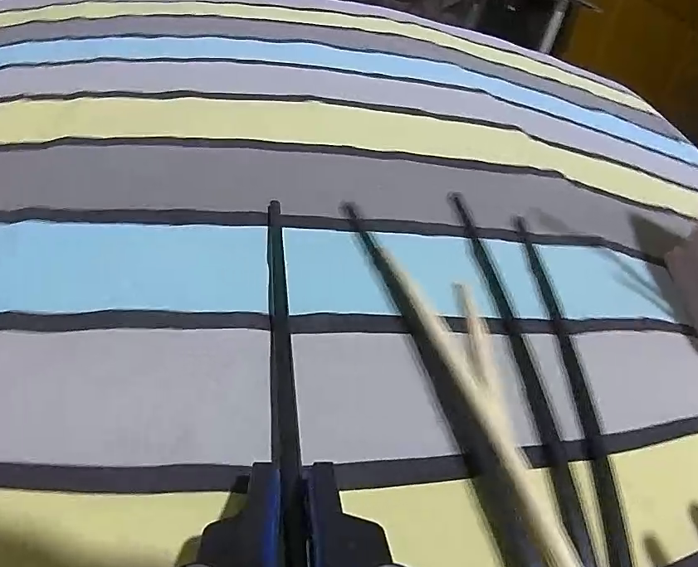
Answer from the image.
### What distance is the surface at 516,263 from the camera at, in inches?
about 8.3 inches

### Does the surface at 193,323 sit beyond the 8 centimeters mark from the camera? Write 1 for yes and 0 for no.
1

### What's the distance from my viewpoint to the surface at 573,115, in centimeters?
about 38.4 centimeters

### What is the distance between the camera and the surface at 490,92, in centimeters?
about 35.3 centimeters

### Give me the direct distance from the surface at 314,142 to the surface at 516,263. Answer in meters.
about 0.108 meters

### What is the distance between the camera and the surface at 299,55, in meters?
about 0.319 meters

